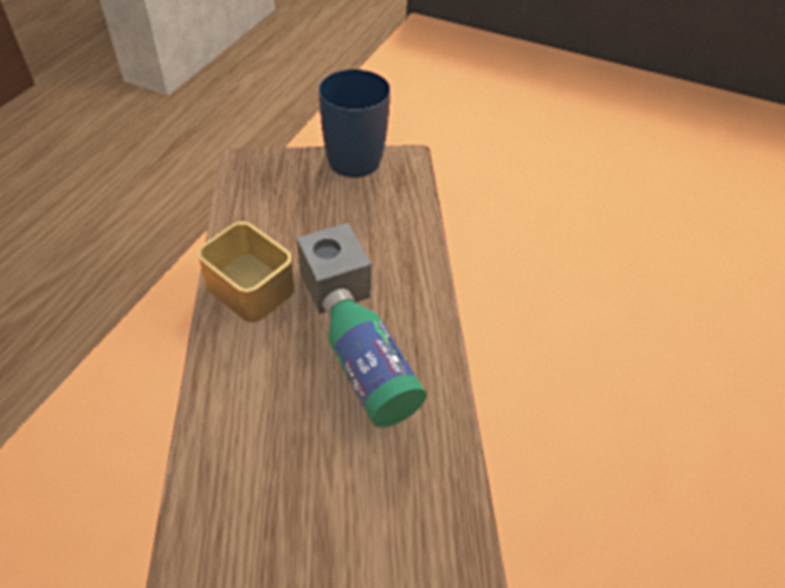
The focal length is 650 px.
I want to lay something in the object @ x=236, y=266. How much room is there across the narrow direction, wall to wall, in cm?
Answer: Approx. 6 cm
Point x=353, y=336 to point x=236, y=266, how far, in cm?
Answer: Approx. 19 cm
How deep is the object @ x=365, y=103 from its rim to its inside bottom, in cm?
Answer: Approx. 10 cm
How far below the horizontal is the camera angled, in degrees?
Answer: Approx. 51 degrees
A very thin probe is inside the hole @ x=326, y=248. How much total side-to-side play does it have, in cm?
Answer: Approx. 3 cm
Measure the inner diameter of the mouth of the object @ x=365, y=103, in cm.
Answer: Approx. 8 cm
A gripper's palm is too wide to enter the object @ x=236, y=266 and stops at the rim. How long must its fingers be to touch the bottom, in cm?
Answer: Approx. 5 cm
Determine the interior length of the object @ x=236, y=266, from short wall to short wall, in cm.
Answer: Approx. 8 cm
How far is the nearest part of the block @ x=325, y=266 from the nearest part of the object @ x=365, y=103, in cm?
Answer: Approx. 13 cm
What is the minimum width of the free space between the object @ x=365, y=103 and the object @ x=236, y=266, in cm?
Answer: Approx. 16 cm
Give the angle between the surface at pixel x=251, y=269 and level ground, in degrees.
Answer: Approx. 1 degree
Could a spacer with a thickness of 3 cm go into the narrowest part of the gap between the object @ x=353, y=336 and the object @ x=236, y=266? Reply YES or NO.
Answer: YES
